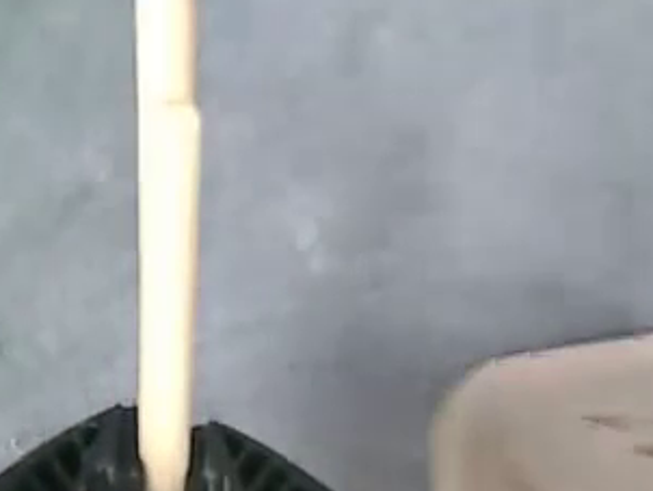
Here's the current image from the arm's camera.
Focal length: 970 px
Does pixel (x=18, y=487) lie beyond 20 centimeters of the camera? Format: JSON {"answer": false}
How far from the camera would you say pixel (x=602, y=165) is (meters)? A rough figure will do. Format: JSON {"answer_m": 0.23}
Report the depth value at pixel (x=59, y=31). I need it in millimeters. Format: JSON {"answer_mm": 189}
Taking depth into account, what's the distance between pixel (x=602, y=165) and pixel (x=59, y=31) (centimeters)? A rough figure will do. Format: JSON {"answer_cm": 12}
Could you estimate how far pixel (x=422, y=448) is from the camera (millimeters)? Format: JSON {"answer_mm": 228}
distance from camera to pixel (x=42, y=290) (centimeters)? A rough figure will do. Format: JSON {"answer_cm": 20}
